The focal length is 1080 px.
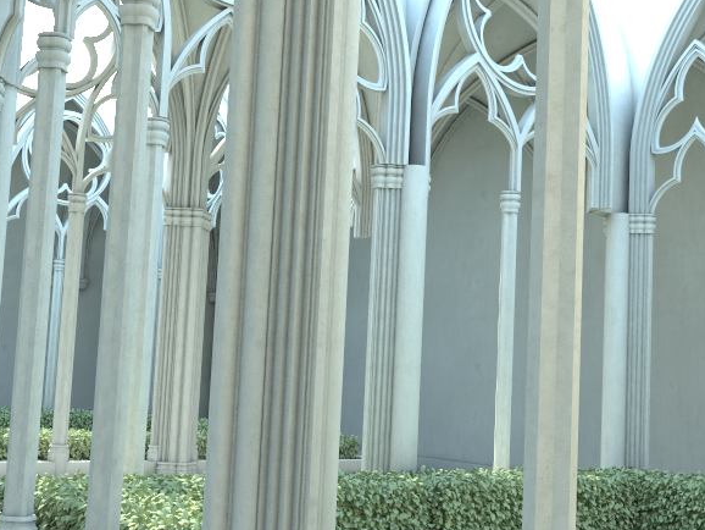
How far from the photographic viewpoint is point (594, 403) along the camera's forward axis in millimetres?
19279

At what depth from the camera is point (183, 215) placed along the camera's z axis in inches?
590

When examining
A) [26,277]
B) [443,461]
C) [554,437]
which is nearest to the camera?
[554,437]

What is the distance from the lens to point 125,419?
20.5 ft

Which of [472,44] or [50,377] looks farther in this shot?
[50,377]

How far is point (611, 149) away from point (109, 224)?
339 inches

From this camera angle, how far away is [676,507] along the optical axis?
38.3ft

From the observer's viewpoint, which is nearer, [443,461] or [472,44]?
[472,44]

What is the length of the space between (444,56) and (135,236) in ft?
37.0

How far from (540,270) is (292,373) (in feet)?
4.78

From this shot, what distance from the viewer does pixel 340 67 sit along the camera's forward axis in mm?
4927

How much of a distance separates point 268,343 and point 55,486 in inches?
152

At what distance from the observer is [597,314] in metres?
19.4

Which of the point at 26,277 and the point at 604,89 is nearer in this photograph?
the point at 26,277

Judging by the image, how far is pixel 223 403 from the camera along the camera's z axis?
4.71 metres

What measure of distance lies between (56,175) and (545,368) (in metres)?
4.78

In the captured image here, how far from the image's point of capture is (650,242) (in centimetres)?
1364

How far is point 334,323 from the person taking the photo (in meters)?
4.98

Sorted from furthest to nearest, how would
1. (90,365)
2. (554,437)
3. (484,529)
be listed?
(90,365) > (484,529) > (554,437)

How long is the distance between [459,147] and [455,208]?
4.25ft

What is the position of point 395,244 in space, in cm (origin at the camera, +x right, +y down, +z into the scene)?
(45, -21, 1129)

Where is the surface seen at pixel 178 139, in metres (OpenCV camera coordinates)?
(-2.44, -1.75, 15.14)

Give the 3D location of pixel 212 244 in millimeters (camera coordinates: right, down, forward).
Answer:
(-3877, -557, 29964)
